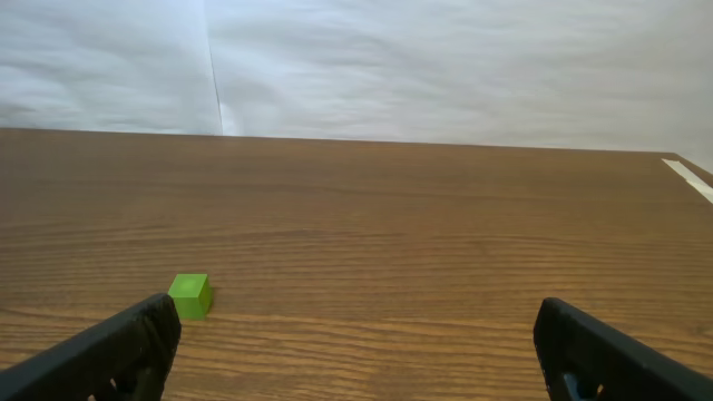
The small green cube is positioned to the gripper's left.
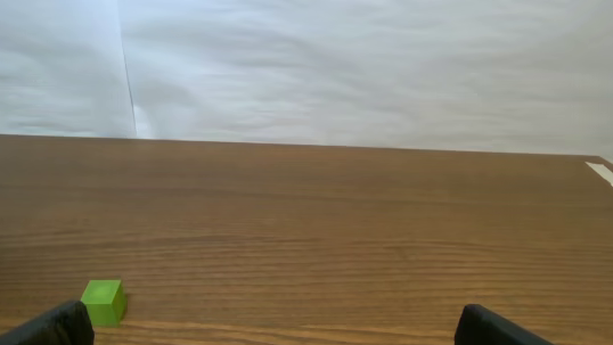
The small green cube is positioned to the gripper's left.
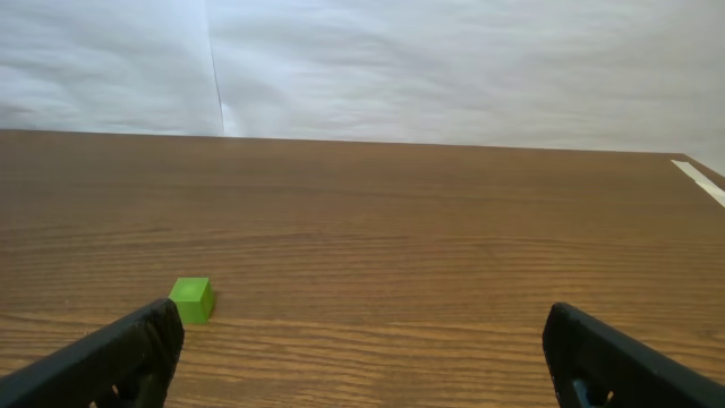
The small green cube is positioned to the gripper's left.
